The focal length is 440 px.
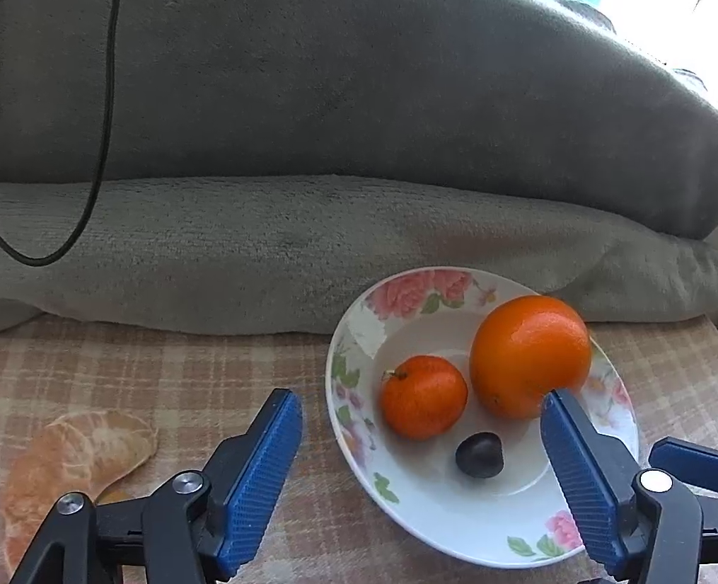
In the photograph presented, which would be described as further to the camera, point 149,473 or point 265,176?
point 265,176

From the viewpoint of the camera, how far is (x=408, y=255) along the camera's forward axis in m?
0.247

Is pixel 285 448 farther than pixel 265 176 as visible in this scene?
No

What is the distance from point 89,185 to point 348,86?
14.2 centimetres

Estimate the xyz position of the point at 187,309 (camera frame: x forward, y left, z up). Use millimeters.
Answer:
(212, 88, -9)

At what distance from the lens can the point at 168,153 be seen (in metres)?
0.202

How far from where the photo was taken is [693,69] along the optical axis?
974mm

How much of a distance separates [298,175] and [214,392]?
0.121 m

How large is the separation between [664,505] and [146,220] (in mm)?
217

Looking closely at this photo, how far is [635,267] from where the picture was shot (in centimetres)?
29.2

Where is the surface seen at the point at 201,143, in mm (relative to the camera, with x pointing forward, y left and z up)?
(203, 82, 74)

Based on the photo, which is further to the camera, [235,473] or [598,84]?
[598,84]

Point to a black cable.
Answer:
(41, 95)

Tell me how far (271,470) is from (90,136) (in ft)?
0.616

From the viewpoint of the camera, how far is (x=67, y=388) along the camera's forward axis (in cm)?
18.3

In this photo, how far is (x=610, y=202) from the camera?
11.49 inches

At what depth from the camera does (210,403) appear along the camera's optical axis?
0.204m

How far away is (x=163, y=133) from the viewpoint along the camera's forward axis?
0.193 metres
